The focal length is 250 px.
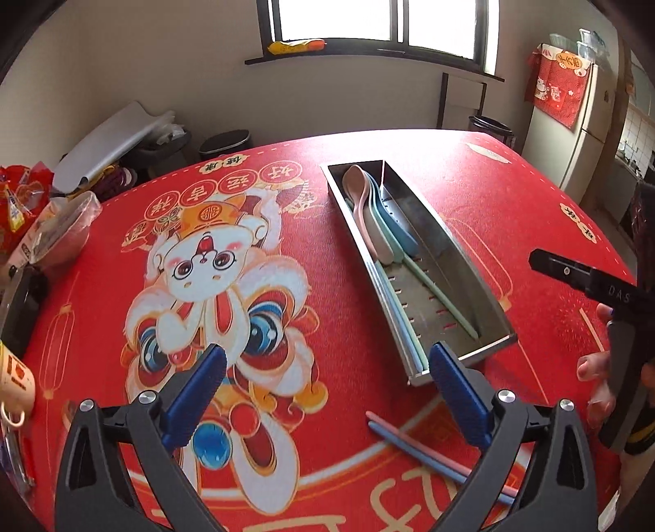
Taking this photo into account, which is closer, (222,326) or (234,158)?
(222,326)

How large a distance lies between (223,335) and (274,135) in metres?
1.14

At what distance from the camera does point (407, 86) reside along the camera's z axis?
1014mm

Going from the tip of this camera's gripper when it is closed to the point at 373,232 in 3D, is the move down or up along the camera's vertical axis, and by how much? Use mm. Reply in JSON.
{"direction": "up", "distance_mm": 75}

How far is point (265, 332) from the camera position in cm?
21.0

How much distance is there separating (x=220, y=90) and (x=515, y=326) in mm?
1264

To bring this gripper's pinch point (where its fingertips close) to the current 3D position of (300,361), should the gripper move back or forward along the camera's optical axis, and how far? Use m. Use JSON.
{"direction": "forward", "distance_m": 0.062}

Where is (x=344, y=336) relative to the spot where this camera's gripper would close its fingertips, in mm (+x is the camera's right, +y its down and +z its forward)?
(16, 18, 74)

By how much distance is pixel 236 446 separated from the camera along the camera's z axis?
14.7cm

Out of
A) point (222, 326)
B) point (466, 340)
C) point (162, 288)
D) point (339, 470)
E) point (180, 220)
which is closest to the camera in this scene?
point (339, 470)

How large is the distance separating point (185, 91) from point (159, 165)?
36.7cm

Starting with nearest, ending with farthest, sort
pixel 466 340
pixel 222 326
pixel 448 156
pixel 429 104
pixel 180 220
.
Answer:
pixel 466 340, pixel 222 326, pixel 180 220, pixel 448 156, pixel 429 104

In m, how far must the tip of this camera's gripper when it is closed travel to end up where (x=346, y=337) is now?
0.08

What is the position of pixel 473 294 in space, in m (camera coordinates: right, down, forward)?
(0.129, 0.020, 0.193)

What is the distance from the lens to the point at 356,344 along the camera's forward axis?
0.20 m

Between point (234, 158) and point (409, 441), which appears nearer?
point (409, 441)

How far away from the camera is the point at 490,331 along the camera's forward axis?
0.563 feet

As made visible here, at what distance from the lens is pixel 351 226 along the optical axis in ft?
0.75

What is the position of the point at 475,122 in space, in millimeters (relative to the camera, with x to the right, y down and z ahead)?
(784, -784, 969)

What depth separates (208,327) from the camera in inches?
8.42

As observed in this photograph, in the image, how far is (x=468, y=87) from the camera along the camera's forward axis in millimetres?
1030

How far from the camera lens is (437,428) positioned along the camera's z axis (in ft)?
0.48

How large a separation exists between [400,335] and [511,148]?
142.5 cm

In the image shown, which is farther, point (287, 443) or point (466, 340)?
point (466, 340)

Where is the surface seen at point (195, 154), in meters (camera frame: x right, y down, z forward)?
(-0.635, -0.575, 1.016)

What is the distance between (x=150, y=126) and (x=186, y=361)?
0.98 metres

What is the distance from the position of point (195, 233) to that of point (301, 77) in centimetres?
102.7
